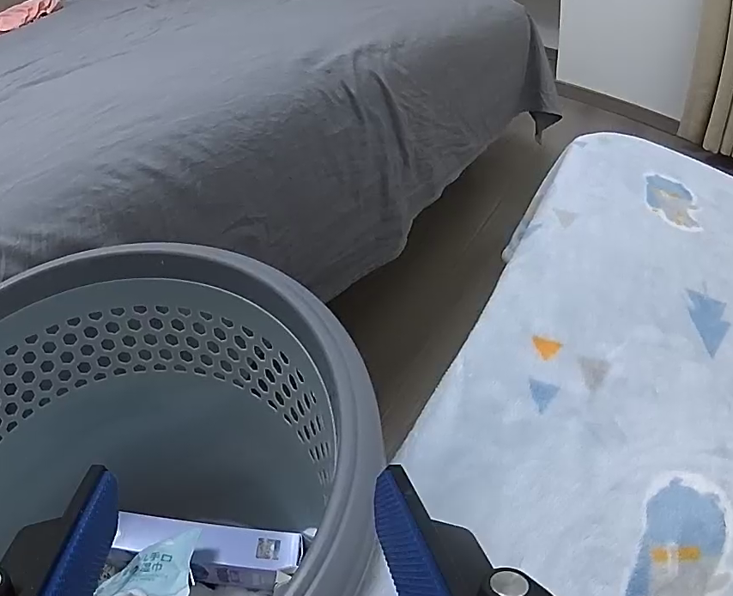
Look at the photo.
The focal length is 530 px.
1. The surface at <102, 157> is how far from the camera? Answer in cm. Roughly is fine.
38 centimeters
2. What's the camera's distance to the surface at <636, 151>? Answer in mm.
442 millimeters
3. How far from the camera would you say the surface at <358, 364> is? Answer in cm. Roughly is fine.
21 centimeters
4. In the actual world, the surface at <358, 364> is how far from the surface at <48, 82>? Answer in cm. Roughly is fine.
62 centimeters
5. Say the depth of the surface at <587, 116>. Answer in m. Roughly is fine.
1.75 meters
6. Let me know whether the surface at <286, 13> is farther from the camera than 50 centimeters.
Yep
